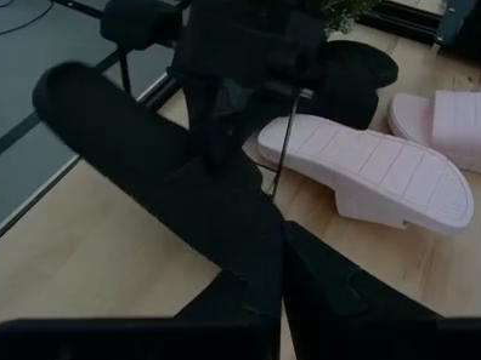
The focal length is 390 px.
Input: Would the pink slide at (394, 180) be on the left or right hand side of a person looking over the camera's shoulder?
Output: right
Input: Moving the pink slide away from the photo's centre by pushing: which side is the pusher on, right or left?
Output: left
